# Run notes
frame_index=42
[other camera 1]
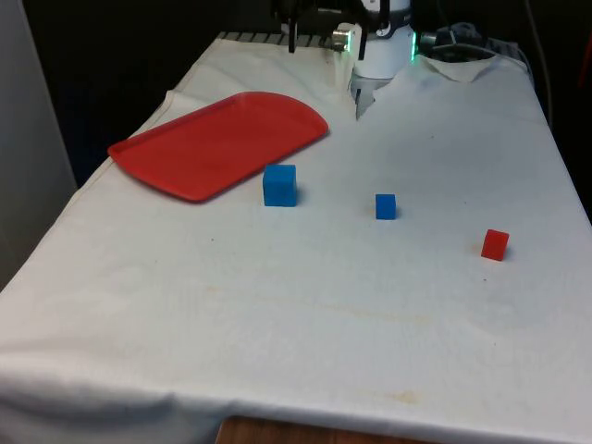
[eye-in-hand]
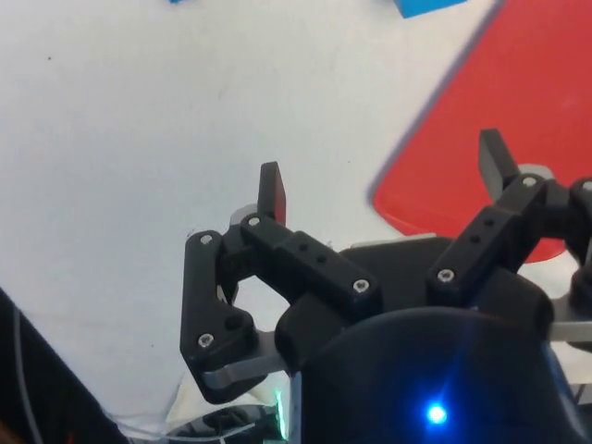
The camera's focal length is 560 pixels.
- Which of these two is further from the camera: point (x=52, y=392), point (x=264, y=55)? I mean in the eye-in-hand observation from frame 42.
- Point (x=52, y=392) is the farther one.
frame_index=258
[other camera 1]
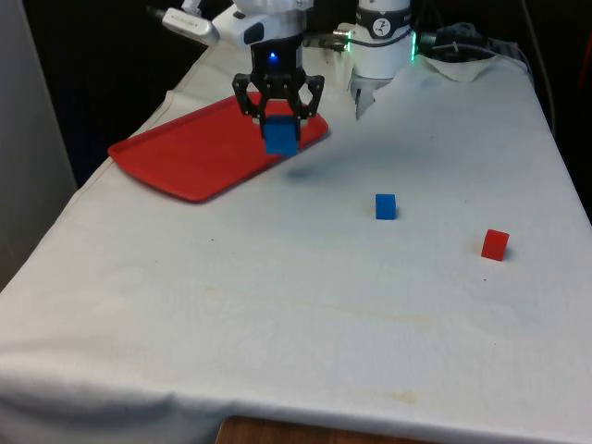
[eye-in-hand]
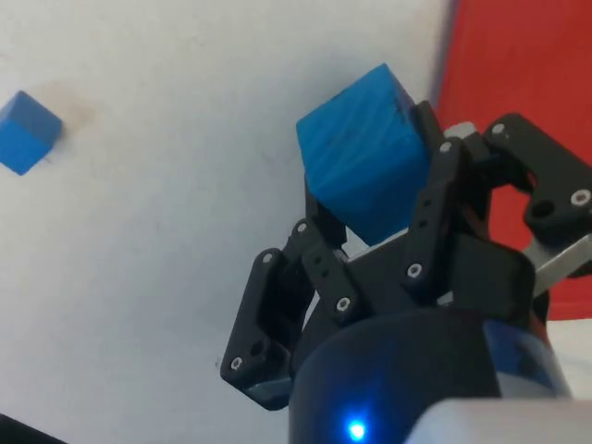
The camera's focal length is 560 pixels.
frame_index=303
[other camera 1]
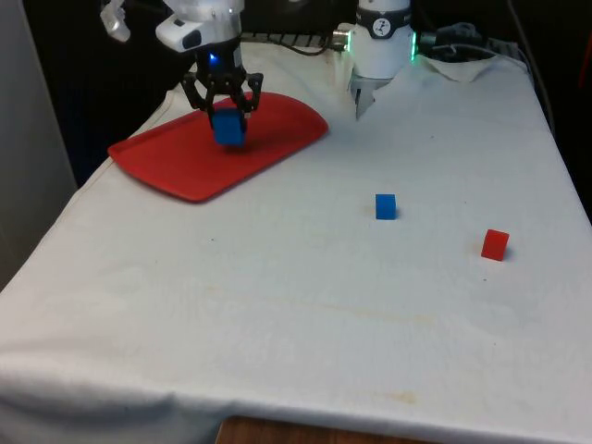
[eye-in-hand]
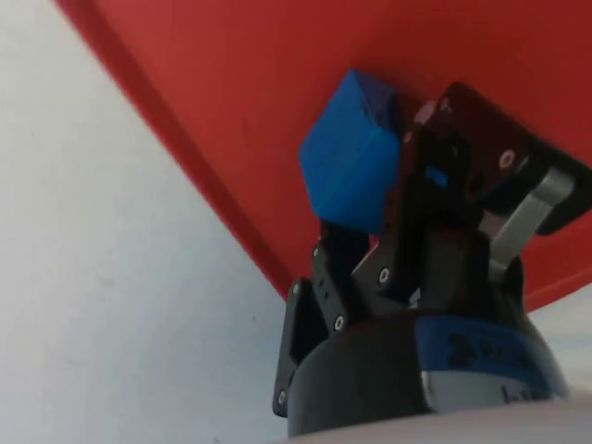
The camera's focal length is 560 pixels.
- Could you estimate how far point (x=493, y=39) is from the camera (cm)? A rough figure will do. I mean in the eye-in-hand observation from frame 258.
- The depth is 31cm.
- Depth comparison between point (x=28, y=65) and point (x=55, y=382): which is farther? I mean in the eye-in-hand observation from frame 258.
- Point (x=55, y=382) is further away.
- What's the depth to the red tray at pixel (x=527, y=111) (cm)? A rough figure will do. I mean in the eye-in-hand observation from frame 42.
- About 53cm from the camera.
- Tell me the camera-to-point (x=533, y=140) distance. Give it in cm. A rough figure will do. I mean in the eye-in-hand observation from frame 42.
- Looks like 55cm.
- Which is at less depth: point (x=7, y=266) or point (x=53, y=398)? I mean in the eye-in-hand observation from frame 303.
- Point (x=7, y=266), it seems.
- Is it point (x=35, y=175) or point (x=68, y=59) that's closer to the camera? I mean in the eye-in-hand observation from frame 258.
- Looks like point (x=68, y=59).
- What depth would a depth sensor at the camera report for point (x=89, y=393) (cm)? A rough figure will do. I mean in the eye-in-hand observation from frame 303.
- Roughly 47cm from the viewpoint.
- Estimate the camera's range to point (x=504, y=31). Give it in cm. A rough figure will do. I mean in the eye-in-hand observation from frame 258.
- Maybe 30cm.
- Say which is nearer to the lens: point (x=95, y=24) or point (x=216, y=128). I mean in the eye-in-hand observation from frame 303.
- Point (x=95, y=24), it seems.
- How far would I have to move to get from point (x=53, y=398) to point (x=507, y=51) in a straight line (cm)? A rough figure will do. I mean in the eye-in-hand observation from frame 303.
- Approximately 42cm.
